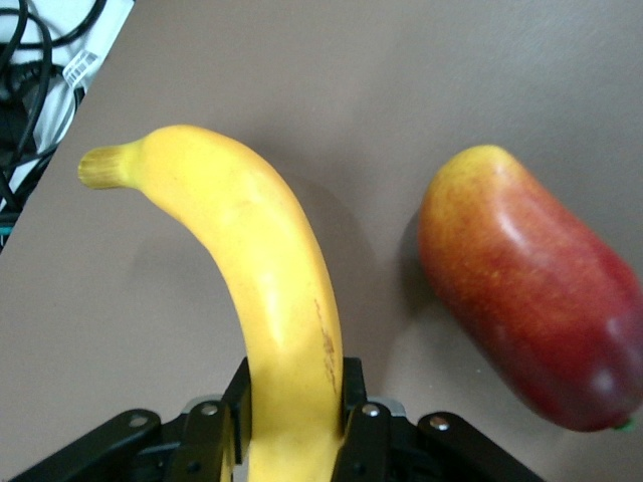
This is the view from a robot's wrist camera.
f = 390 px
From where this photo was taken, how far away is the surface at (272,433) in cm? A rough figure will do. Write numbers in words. Thirteen centimetres.
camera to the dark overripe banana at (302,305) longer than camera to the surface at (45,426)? Can't see any dark overripe banana.
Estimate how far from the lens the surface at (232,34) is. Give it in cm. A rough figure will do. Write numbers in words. Twenty-three centimetres.
